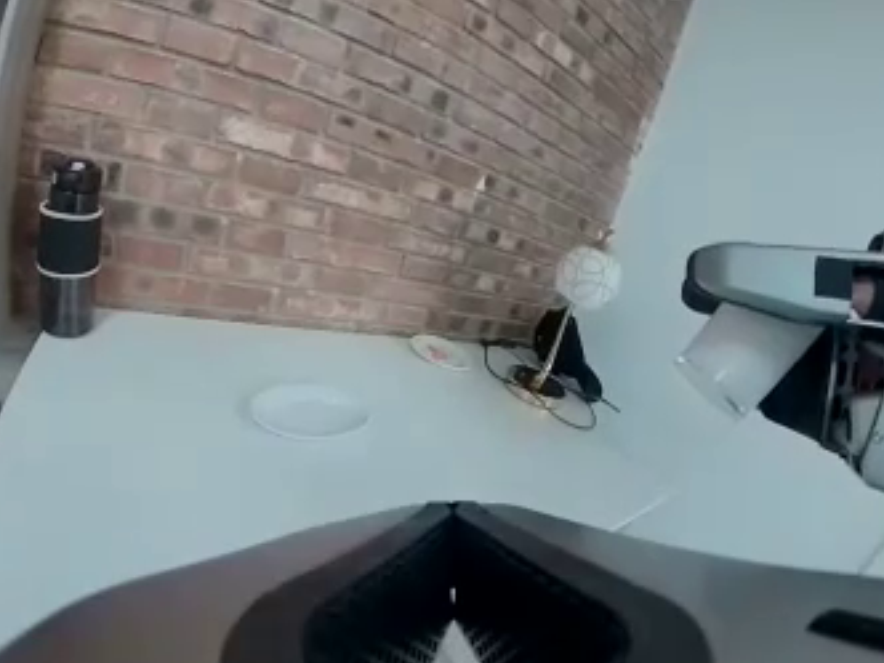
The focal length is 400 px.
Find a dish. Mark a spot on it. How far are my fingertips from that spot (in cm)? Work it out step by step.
Where the fingertips would meet: pixel (476, 498), depth ≈ 11.0 cm
Dish: pixel (312, 414), depth ≈ 56.0 cm
Ahead = object depth - fingertip depth = 56.0 - 11.0 = 45.0 cm
Right of the fingertips ≈ -20.6 cm
Down from the fingertips ≈ 9.3 cm
Distance = sqrt(ahead^2 + right^2 + down^2) = sqrt(45.0^2 + (-20.6)^2 + 9.3^2) = 50.4 cm
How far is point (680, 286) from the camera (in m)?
1.036
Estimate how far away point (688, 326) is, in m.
1.007
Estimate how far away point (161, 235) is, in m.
0.589
